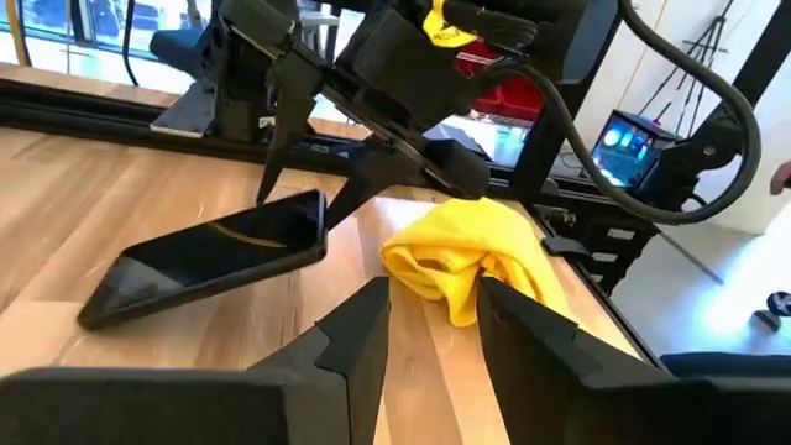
Prompt: Relative to my fingertips, how far to the side is the black smartphone seen at [265, 241]? (Unit: centimetres)
Response: left: 9

Prompt: Which way is the yellow cloth seen at [471, 236] from the fingertips, left or right, and how far? (Unit: centimetres)
Response: right: 4

Prompt: remaining fingertip advance to the yellow cloth seen at [471, 236]? (Unit: centimetres)
Response: 19

Prompt: Along the approach axis, how far is the black smartphone seen at [265, 241] ahead of the jaws? (Unit: centimetres)
Response: 13

